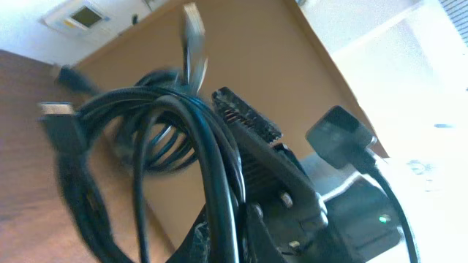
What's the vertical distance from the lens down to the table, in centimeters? It's 44 cm up.
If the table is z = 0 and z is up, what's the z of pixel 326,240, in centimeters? It's 45 cm up.
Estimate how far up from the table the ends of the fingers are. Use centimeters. I'd estimate 42 cm.
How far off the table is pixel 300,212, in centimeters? It's 44 cm up.
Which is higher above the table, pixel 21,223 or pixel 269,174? Pixel 269,174 is higher.
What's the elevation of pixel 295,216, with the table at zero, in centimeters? It's 44 cm up.
